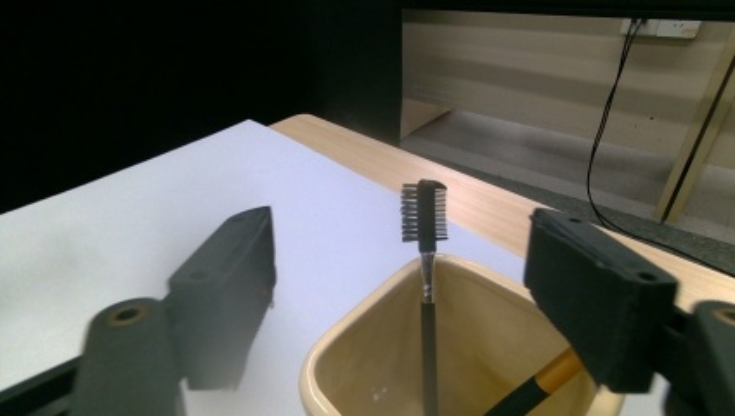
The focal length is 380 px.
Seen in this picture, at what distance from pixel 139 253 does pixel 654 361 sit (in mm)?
402

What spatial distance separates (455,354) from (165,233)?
0.327 meters

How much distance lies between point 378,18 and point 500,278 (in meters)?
1.231

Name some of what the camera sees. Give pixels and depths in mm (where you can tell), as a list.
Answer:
- thin black brush (425, 227)
- orange-handled stick (541, 383): 123 mm

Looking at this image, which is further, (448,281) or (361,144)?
(361,144)

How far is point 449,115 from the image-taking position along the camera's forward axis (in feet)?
6.961

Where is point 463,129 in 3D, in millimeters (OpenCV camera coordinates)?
(508, -409, 1978)

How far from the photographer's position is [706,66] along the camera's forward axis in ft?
3.273

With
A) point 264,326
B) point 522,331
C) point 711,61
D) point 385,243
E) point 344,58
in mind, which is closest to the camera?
point 522,331

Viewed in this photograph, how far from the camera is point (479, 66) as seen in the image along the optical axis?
4.780ft

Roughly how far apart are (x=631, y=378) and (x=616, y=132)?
4.659 feet

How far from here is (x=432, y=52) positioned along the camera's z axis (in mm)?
1576

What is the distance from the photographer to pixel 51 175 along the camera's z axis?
0.876m

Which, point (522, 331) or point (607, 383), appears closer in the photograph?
point (607, 383)

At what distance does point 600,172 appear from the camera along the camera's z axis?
4.884 feet

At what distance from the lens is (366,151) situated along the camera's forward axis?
0.525m

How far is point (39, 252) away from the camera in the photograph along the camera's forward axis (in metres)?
0.381

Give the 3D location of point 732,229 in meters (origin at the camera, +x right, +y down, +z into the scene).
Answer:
(1.164, 0.073, 1.193)
